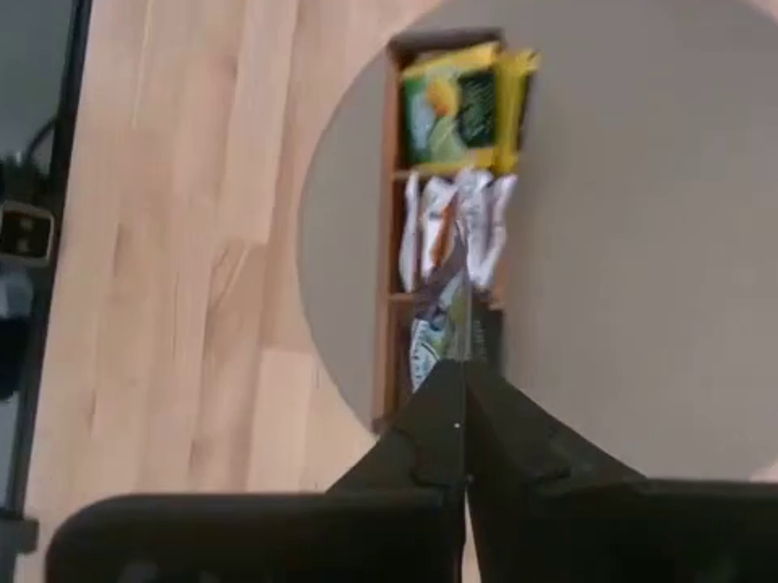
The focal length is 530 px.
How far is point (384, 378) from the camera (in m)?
0.328
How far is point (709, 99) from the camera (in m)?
0.339
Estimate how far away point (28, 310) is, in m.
0.441
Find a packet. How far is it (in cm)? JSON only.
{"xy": [449, 81], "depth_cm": 30.7}
